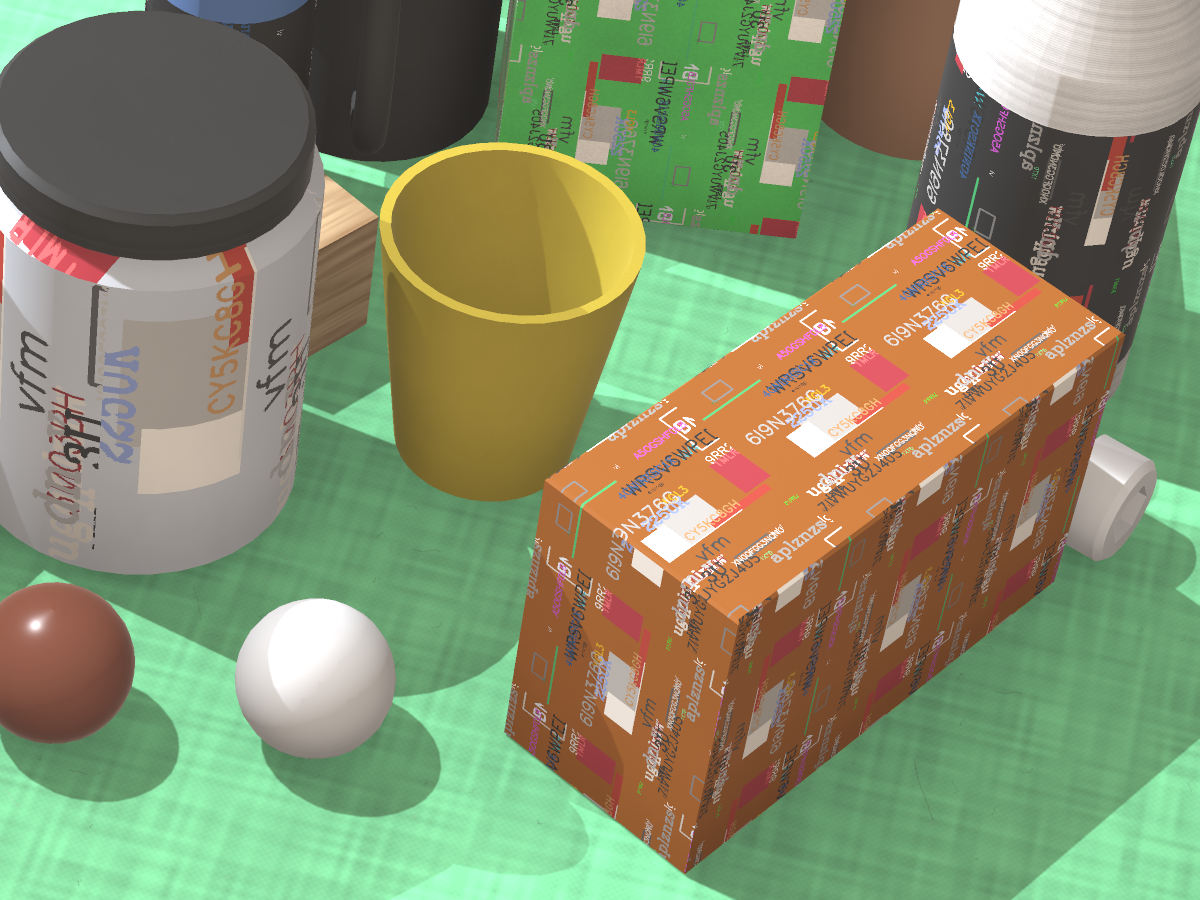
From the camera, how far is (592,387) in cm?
111.6

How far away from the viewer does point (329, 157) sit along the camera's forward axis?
1221 millimetres

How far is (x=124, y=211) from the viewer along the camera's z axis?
3.307ft

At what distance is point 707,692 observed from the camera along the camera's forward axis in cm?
100.5

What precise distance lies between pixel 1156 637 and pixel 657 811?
162 mm

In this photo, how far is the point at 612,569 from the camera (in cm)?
100.7

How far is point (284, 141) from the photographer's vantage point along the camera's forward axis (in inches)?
40.65

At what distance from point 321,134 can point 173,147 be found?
0.19 meters

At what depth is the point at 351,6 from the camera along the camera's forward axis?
1182 mm

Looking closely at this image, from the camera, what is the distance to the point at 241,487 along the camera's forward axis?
108.2 cm

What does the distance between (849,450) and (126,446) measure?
0.18 m

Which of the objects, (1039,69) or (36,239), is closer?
(36,239)

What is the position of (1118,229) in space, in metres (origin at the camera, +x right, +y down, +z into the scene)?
(0.138, -0.059, 1.128)

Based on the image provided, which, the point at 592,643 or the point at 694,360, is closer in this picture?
the point at 592,643

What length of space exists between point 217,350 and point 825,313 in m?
0.15

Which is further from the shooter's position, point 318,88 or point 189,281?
point 318,88

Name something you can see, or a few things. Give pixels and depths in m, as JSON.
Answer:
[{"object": "cup", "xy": [502, 256], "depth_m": 1.137}, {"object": "jar", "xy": [152, 289], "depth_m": 1.019}]

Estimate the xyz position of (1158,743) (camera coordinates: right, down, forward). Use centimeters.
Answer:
(14.5, 7.6, 109.9)
